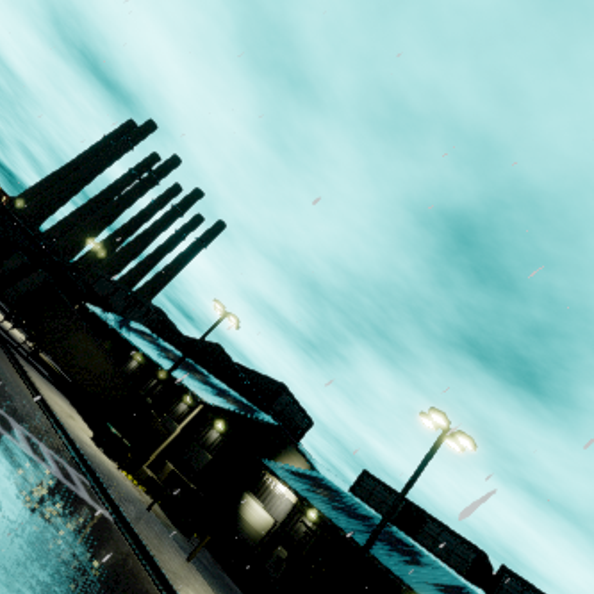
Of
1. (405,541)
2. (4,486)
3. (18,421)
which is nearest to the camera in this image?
(4,486)

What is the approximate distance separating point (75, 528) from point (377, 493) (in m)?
31.4

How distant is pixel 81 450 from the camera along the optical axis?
25.3m

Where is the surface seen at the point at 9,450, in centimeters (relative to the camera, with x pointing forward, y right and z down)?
(1673, -780, 397)

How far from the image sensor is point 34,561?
11548 mm

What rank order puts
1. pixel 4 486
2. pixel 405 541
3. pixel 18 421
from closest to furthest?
1. pixel 4 486
2. pixel 18 421
3. pixel 405 541

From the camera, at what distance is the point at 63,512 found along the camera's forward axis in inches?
633

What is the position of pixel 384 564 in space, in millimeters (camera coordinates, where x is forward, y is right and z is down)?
(30433, 4448, 12879)

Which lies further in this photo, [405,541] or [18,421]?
[405,541]

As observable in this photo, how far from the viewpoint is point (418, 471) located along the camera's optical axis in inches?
867

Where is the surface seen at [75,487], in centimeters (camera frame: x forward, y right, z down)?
(2001, -714, 595)

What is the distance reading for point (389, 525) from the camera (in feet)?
128

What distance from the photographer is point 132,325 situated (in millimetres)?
54627

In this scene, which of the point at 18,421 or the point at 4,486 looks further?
the point at 18,421

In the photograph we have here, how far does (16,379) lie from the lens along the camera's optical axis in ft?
96.9

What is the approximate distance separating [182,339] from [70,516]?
121ft

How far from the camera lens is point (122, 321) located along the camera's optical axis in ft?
176

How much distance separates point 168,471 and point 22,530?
899 inches

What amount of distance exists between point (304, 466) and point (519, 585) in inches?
593

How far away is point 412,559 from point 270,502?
11174mm

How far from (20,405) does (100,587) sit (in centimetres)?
1262

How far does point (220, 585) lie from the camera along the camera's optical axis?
2822 cm
